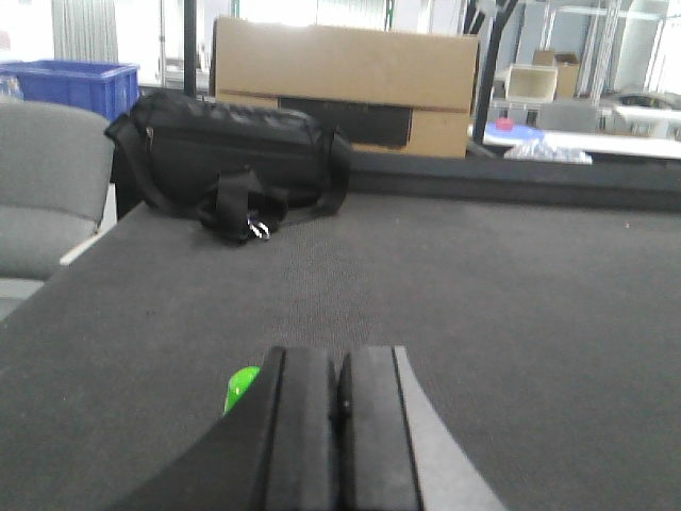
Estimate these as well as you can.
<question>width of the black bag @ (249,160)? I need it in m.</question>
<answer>0.326 meters.</answer>
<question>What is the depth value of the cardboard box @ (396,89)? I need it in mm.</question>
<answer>909 millimeters.</answer>
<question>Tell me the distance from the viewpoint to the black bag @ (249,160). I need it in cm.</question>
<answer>77.5 centimeters.</answer>
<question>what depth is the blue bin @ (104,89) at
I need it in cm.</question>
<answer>138.0 centimeters.</answer>
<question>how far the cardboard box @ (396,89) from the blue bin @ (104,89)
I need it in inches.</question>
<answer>33.5 inches.</answer>
